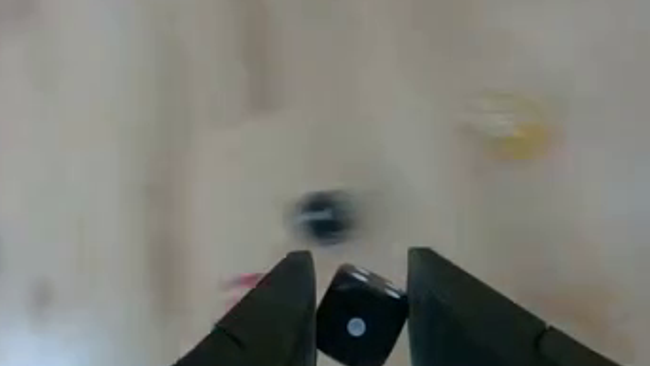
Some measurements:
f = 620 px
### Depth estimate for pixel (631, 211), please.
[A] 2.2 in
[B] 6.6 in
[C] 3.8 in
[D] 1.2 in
B

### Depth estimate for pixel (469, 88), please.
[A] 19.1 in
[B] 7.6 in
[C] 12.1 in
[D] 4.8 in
B

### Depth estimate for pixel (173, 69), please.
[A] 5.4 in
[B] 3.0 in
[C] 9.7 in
C

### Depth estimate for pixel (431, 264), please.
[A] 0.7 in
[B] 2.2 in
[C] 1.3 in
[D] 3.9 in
D

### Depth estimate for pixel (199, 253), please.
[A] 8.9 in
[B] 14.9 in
A

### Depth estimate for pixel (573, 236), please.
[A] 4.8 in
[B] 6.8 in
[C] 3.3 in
B

